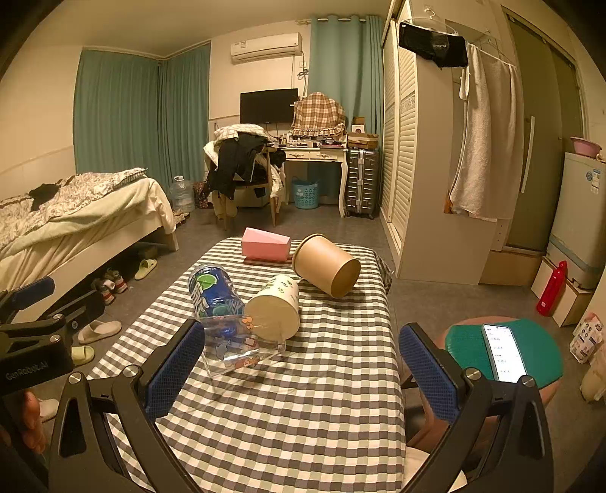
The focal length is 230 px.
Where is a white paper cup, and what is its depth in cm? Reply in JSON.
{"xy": [275, 307], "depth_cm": 27.4}
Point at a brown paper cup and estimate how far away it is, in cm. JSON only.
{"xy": [326, 266], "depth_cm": 35.3}
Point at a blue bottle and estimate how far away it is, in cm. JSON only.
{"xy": [214, 290], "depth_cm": 28.6}
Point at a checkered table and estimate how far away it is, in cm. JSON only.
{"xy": [288, 429], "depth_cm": 18.1}
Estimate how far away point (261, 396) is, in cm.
21.7
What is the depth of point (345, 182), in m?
2.193
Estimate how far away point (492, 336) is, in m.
0.299
